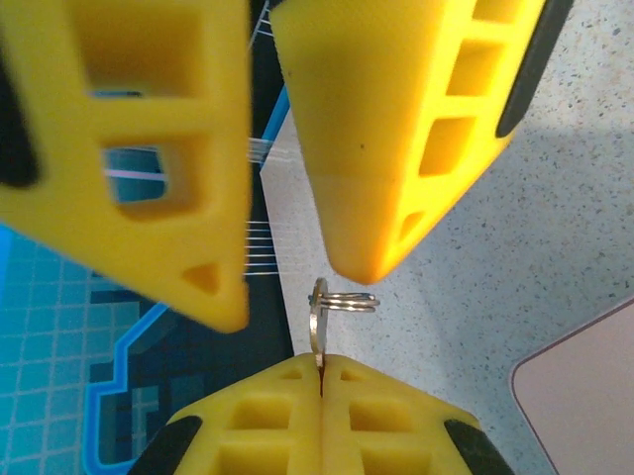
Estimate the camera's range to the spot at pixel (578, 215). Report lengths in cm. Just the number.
24.2
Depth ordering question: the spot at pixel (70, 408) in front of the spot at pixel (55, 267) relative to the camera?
Yes
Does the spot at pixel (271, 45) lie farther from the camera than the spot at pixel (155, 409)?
Yes
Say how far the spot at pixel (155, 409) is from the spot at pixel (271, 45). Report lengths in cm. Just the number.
59.1
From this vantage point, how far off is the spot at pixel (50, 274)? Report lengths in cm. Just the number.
56.2
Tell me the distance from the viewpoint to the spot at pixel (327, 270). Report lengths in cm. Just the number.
53.2
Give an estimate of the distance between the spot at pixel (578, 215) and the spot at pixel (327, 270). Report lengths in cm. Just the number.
33.3
